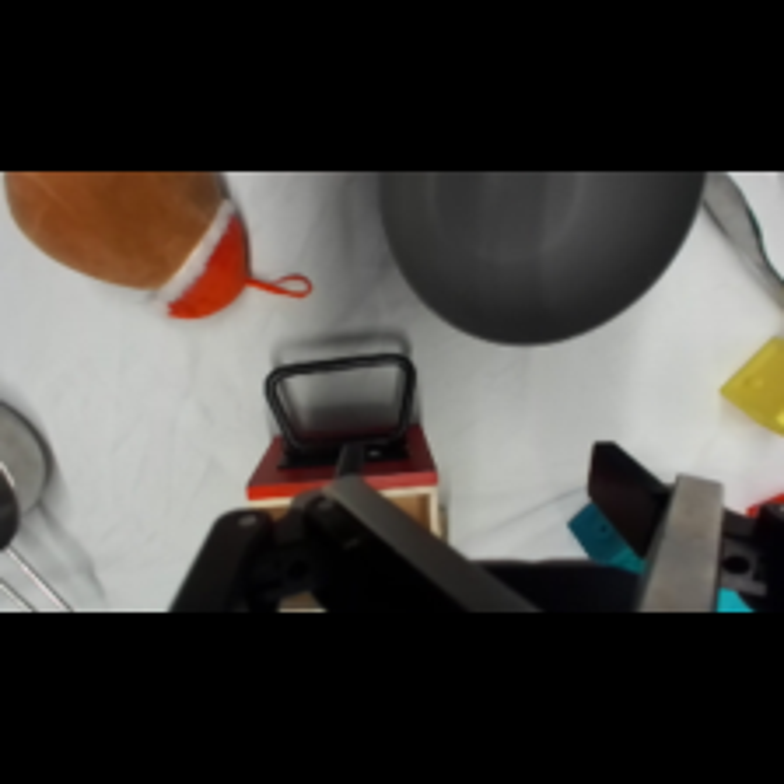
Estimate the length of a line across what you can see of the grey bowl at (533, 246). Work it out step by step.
Real size ~ 15.9 cm
Edge pixels: (397, 259), (670, 259)
Apparent size = 670 - 397 = 273 px
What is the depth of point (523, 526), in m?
0.387
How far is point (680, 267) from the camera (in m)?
0.309
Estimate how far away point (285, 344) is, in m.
0.314
